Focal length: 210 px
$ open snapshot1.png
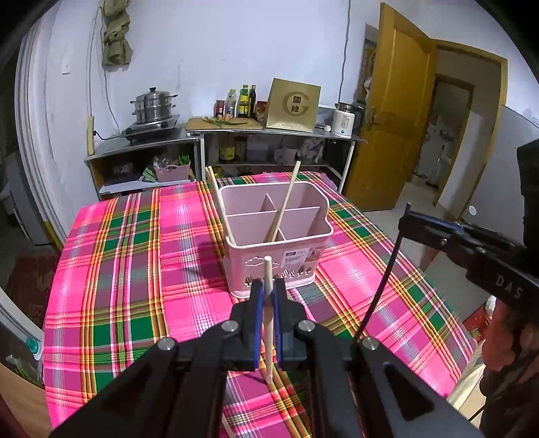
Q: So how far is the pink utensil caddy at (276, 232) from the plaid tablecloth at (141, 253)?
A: Around 26.6 cm.
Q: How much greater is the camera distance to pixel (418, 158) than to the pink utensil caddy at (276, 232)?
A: Roughly 237.7 cm.
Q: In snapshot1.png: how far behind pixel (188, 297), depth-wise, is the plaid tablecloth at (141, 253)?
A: 5.2 cm farther.
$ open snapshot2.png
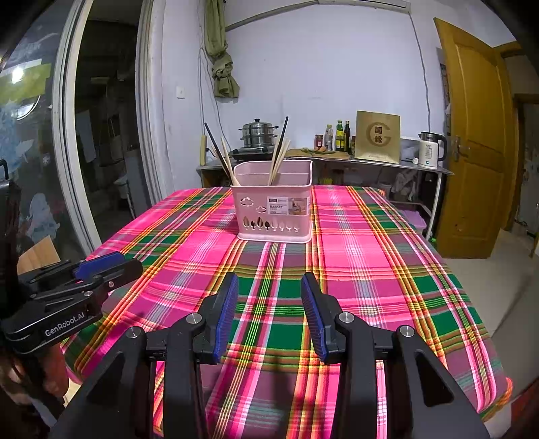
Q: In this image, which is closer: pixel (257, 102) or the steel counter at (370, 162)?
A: Pretty sure it's the steel counter at (370, 162).
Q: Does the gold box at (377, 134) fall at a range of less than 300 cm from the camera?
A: Yes
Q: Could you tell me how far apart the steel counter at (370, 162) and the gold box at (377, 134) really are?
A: Just about 18.0 cm.
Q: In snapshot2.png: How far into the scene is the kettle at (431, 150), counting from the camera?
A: Somewhere near 93.7 cm.
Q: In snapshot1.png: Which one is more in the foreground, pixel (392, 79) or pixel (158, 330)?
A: Pixel (158, 330) is nearer the lens.
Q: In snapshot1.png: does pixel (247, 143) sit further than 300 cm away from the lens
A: No
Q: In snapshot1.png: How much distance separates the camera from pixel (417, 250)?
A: Around 152.6 cm.
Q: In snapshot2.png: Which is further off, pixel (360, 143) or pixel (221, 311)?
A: It's pixel (360, 143).
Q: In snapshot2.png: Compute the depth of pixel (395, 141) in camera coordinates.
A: Pixel (395, 141) sits about 101.6 cm away.
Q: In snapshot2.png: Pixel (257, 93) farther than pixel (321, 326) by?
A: Something like 146.3 cm.
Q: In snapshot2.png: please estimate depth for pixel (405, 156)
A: About 120.5 cm.
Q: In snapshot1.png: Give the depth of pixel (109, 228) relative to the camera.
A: Estimated at 38.6 cm.
